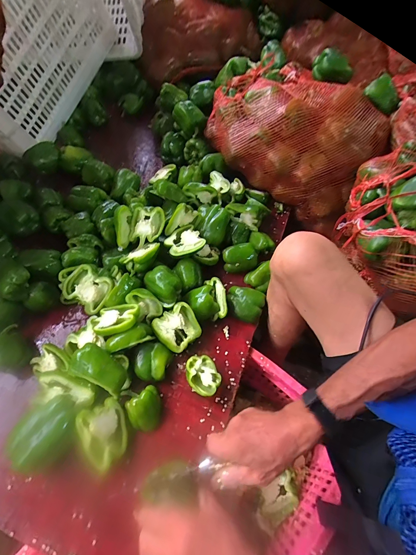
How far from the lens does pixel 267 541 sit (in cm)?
53.4

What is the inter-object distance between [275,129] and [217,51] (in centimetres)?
48.0

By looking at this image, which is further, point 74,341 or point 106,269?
point 106,269

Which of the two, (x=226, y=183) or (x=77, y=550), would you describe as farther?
(x=226, y=183)

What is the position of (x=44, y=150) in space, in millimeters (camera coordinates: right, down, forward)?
(-440, -341, 734)

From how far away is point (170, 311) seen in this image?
537 millimetres

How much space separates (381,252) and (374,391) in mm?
286

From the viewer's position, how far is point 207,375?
497 millimetres

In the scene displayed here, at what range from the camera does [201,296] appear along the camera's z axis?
54.1cm

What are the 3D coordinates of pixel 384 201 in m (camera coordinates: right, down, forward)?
(0.338, -0.146, 0.524)

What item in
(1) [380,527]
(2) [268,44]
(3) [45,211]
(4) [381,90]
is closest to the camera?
(1) [380,527]

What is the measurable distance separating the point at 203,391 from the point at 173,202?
441mm

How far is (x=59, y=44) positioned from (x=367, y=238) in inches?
34.33

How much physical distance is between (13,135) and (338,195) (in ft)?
2.733

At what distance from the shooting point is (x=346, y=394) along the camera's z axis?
33.5 centimetres

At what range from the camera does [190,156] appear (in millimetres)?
771

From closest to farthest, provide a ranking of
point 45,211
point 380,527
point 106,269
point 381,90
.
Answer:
point 380,527
point 106,269
point 45,211
point 381,90

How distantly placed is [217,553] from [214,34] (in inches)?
47.45

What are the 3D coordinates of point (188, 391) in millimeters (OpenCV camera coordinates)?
(-36, 210, 506)

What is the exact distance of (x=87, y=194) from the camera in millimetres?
642

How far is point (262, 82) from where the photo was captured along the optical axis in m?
0.657

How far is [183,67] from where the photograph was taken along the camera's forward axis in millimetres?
827
